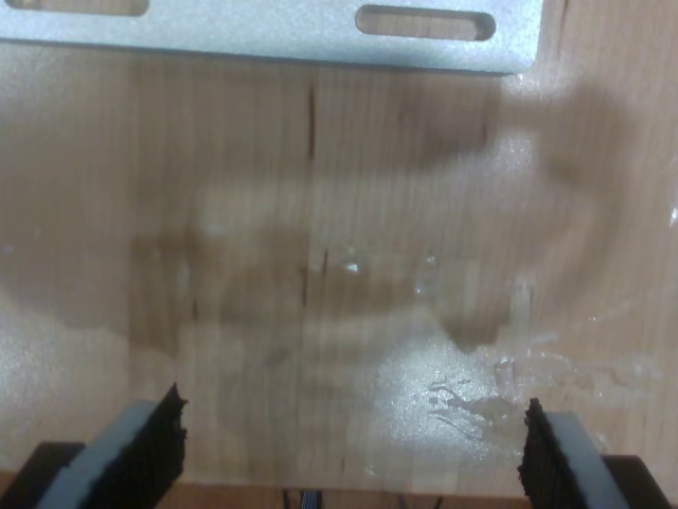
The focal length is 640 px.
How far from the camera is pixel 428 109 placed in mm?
146

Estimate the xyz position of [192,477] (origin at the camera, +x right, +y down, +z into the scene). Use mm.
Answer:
(-39, 57, 165)

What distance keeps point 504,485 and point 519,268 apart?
5.8 centimetres

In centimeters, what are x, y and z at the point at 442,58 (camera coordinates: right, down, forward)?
(2.1, -4.2, 14.1)

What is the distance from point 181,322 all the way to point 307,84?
0.210ft

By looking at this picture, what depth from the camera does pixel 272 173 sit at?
148 millimetres

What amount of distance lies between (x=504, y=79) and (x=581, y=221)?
0.125 feet

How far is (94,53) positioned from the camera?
0.141 metres

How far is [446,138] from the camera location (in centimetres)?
14.8

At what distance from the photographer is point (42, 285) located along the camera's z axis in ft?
0.503

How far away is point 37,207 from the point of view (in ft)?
0.488

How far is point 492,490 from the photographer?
0.556 feet

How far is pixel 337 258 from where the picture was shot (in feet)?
0.504

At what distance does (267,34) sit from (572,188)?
7.7cm

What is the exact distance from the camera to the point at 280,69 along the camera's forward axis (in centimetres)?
14.3

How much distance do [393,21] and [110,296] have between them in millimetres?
91

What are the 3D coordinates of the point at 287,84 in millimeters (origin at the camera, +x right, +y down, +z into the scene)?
(-13, -37, 144)

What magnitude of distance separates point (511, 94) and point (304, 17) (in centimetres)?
4.9
